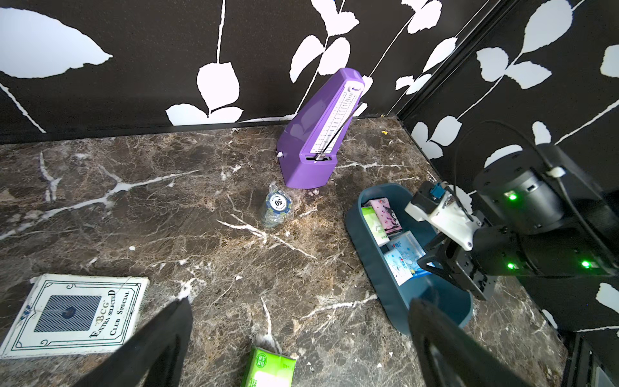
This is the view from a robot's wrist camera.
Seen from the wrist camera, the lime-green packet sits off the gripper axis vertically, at 7.6 inches down.
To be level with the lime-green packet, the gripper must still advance 2.7 inches.
